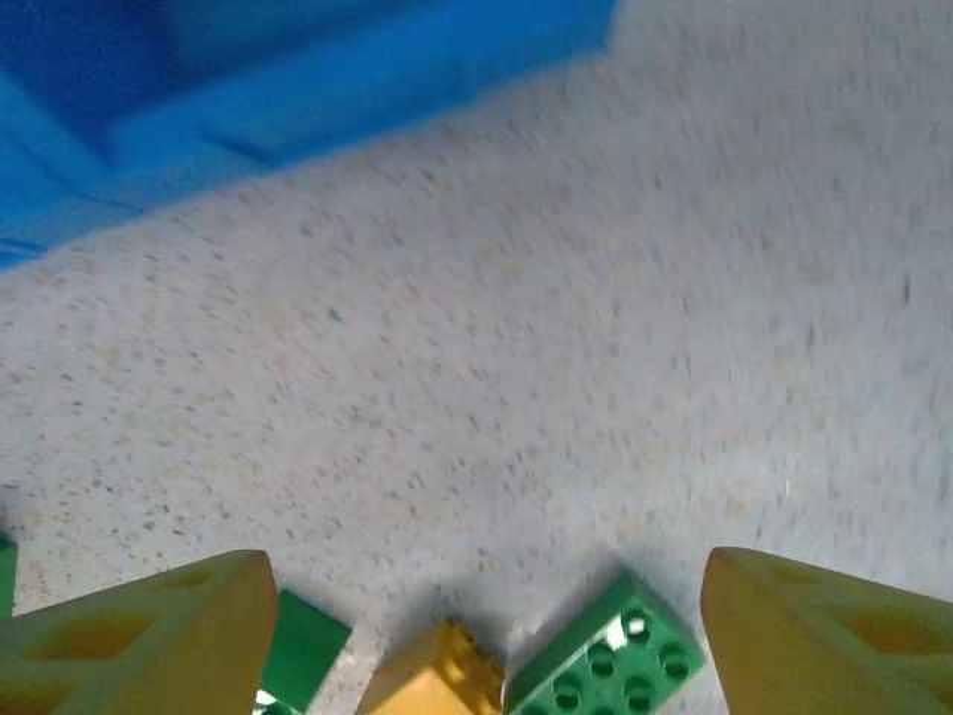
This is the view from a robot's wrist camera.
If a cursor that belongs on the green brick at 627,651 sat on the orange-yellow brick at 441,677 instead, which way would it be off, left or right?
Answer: left
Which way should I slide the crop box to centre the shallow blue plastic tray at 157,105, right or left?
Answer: left
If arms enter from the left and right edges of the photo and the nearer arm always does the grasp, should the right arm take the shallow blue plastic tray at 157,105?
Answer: no
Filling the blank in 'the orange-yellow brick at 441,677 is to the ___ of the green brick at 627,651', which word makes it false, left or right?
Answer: right
